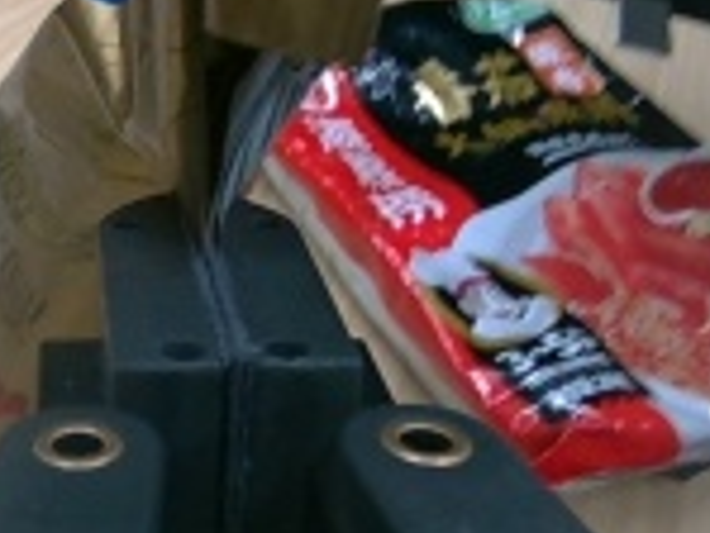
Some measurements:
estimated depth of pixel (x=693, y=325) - 0.29 metres
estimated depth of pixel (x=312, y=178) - 0.31 metres
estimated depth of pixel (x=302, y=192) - 0.31 metres
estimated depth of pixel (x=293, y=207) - 0.32 metres
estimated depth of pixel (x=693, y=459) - 0.26 metres
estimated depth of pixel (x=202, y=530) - 0.09 metres
